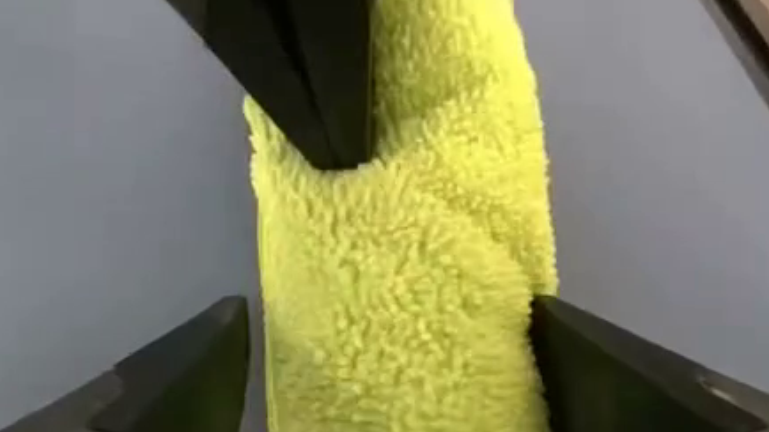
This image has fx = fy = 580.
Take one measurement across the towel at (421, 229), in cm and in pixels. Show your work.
True span ≈ 5.8 cm
Opposite edges: (257, 250), (549, 214)
Apparent span = √((549 - 257)² + (250 - 214)²) = 294 px
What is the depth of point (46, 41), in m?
0.15
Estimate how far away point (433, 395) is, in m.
0.10
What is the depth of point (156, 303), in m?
0.13
